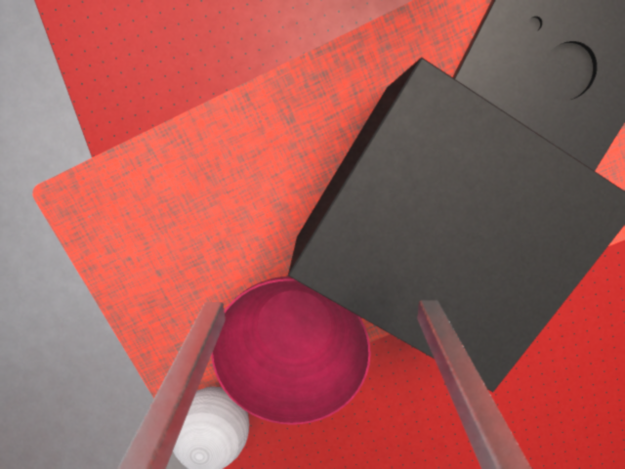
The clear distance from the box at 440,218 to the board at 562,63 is 0.6 centimetres.
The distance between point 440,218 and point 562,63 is 15.9 centimetres.
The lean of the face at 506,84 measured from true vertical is 90 deg.
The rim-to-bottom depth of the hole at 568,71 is 0.4 centimetres.
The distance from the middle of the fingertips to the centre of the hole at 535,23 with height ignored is 19.4 centimetres.
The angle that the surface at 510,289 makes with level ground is 0 deg.
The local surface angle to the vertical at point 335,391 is 21 deg.
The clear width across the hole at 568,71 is 3.6 centimetres.
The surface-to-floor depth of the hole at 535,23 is 0.3 centimetres.
